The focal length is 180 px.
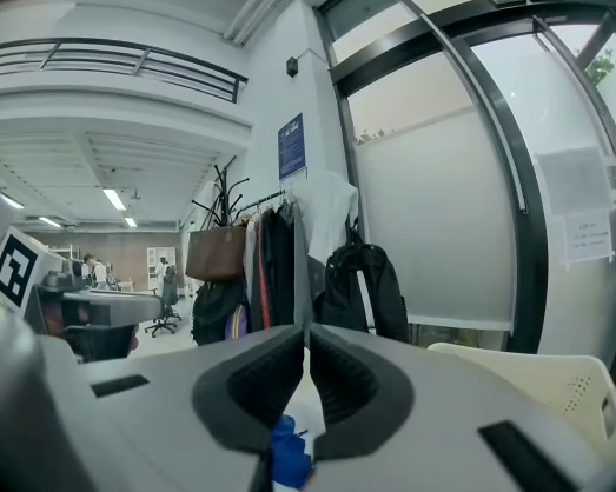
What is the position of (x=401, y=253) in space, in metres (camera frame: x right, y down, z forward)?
(0.581, 0.051, 1.037)

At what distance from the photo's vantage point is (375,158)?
1.118 meters

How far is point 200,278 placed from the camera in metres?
0.830

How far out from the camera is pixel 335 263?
0.638 meters

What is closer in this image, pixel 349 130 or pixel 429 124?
pixel 429 124

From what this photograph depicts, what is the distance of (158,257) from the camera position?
3.854 m

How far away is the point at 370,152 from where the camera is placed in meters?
1.141

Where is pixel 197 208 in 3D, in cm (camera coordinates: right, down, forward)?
(-74.1, -24.5, 106.0)

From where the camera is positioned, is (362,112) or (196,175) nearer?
(362,112)

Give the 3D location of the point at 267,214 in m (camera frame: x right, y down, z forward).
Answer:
(-0.208, -0.162, 0.899)

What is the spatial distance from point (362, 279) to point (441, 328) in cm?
76.0

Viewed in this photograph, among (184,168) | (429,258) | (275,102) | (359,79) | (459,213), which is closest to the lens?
(459,213)

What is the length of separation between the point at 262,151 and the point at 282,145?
12.98 inches

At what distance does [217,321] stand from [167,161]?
8.489ft

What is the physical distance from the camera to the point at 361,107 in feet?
3.798

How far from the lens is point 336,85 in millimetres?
1160

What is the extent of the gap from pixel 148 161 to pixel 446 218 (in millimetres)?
3435

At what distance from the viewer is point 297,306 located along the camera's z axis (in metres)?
0.733

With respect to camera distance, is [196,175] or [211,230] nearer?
[211,230]

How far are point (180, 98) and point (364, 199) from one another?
1897mm

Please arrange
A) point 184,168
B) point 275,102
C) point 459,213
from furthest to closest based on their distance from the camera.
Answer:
point 184,168
point 275,102
point 459,213

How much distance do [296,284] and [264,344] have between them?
2.197ft

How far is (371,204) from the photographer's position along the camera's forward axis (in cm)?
116.5
